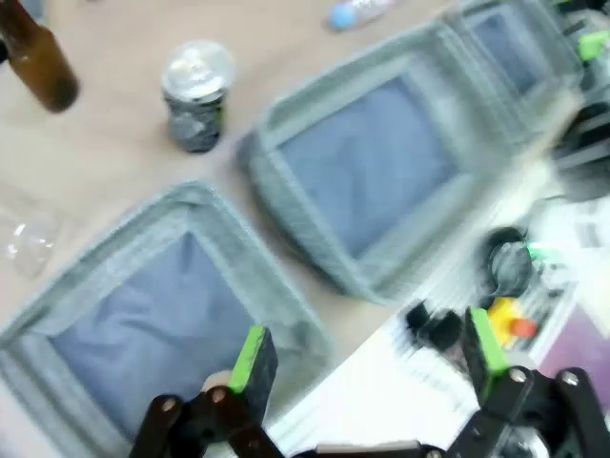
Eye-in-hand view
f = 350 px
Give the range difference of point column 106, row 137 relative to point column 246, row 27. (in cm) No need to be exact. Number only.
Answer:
-6
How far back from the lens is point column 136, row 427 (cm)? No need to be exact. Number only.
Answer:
31
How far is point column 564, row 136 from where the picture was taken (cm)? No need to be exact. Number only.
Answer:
157
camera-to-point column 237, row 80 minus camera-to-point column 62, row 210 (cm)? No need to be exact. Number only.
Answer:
7
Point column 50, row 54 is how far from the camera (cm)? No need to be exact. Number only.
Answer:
23
